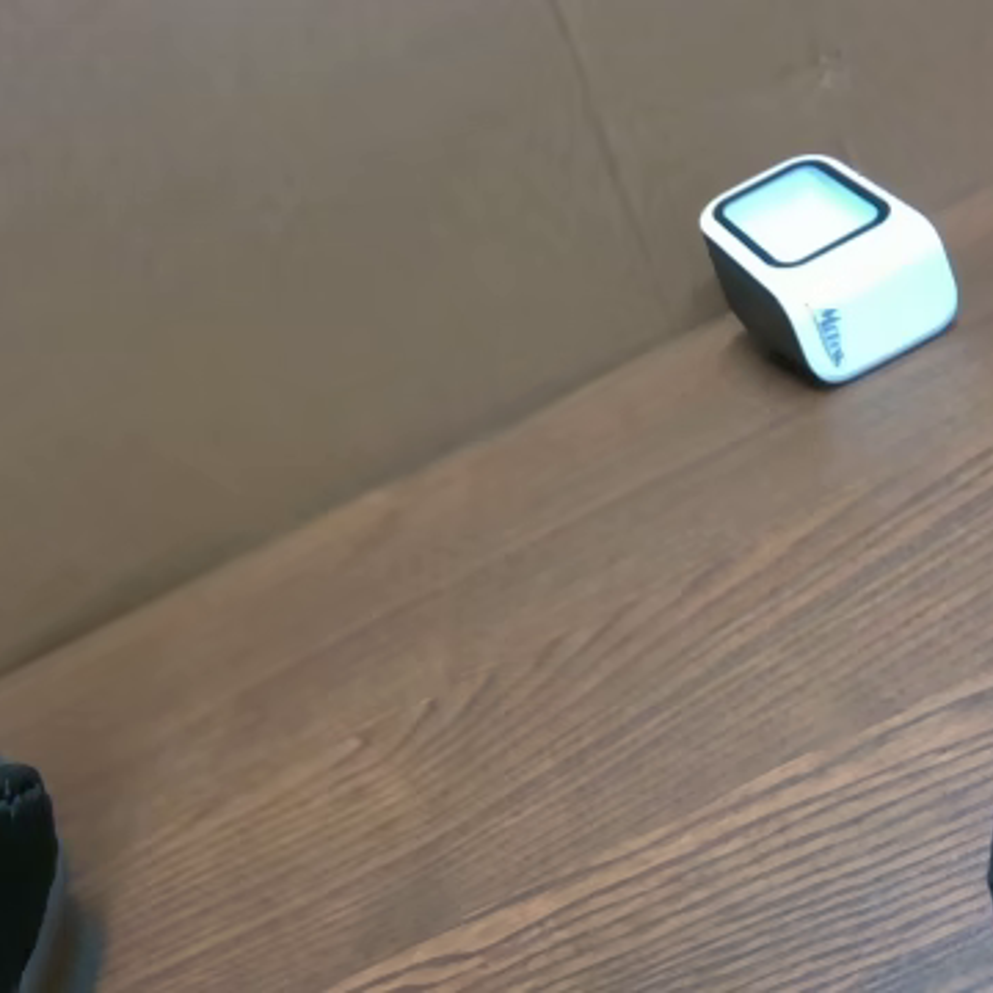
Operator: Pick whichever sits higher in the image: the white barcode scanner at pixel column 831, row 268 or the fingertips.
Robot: the white barcode scanner at pixel column 831, row 268
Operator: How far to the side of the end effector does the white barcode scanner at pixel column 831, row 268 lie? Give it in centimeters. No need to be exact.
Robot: 17 to the right
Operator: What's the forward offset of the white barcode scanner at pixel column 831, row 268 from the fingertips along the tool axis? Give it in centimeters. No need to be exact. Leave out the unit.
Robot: 40
